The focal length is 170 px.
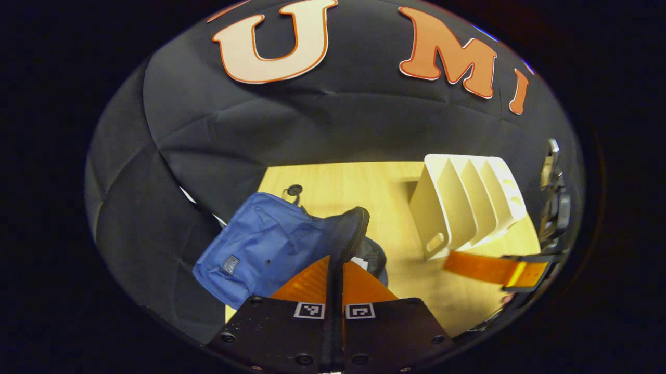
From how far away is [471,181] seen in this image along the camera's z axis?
34.5 centimetres

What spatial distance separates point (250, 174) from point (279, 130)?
268 mm

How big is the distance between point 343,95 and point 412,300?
0.470 meters

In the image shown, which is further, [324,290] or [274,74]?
[274,74]

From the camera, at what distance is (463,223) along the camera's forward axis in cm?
30.5

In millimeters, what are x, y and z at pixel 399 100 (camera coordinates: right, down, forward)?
(188, -288, 371)

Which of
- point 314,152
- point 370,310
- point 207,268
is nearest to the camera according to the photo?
point 370,310

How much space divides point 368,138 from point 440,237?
400 mm

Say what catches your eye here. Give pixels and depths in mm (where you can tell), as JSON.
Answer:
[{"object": "bag", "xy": [260, 246]}, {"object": "shelf", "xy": [468, 205], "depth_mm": 291}]

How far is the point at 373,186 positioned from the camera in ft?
1.839

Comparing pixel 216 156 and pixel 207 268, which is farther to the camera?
pixel 216 156

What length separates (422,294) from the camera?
283 millimetres

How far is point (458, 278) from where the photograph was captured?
288 millimetres

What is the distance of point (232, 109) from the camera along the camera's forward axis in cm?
37.4

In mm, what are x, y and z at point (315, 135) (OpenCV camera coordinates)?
(-52, -205, 502)

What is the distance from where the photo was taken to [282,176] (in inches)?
24.37

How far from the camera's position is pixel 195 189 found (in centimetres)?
56.6

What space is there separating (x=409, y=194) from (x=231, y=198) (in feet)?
2.437
